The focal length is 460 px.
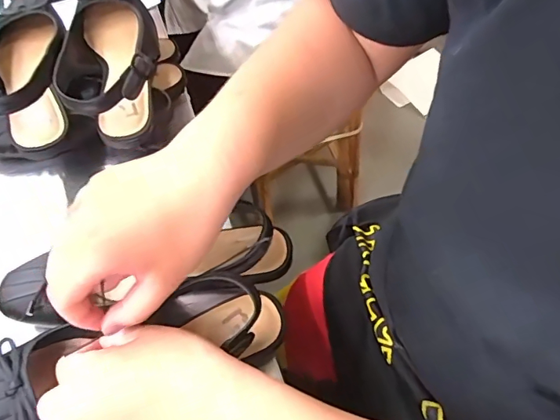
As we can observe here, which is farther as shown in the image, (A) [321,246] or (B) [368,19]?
(A) [321,246]

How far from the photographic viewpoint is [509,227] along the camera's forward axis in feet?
0.91

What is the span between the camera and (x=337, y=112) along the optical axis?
0.41 meters

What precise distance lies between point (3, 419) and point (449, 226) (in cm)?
34.1

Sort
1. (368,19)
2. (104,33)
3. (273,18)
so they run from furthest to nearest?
(273,18)
(104,33)
(368,19)

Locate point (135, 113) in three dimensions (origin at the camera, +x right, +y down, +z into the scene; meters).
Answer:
(-0.151, -0.100, 0.470)

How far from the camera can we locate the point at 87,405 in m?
0.27

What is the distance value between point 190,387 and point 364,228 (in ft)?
1.07

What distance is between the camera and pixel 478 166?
28.6 centimetres

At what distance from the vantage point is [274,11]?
0.90m

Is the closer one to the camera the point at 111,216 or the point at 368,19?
the point at 111,216

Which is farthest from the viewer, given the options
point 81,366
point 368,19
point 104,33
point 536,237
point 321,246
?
point 321,246

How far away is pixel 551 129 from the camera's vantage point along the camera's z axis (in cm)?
22.5

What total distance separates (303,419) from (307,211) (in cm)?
113.7

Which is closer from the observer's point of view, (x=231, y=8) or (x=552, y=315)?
(x=552, y=315)

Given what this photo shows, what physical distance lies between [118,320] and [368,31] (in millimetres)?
302

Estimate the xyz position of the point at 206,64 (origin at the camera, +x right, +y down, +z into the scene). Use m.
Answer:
(-0.149, -0.293, 0.925)

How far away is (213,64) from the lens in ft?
3.03

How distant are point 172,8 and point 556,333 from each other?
1013mm

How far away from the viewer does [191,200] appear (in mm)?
289

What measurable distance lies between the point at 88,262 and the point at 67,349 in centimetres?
14.0

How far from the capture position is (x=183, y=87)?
1.836 ft

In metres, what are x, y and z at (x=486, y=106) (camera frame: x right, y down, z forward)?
(0.115, -0.058, 0.260)
